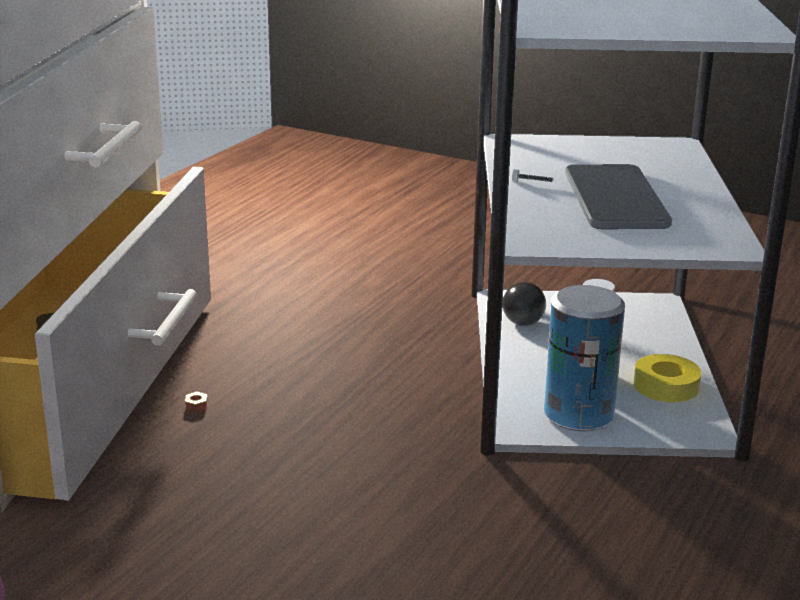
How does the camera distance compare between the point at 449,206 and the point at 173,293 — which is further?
the point at 449,206

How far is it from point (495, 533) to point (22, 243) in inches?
17.75

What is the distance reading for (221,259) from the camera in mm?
1534

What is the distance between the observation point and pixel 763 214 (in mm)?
1688

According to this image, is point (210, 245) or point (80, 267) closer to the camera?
point (80, 267)

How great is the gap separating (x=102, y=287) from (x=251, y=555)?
0.876ft

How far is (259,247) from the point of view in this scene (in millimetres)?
1569

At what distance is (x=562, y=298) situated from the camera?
3.740ft

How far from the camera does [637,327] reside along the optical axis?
1363 mm

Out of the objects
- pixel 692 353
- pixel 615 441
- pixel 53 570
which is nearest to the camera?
pixel 53 570

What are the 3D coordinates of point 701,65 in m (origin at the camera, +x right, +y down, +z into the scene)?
(0.315, -0.245, 1.325)

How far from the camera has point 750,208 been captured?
1.693 metres

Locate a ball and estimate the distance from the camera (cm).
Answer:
(524, 304), 133.4 cm

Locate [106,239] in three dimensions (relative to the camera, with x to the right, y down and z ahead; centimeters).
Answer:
(-32.1, -6.6, 138.5)

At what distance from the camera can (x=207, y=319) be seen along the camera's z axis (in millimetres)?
1386

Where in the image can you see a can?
(583, 357)

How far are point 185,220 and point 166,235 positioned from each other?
5.8cm

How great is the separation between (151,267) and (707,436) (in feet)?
1.783

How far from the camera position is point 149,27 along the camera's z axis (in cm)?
127.0
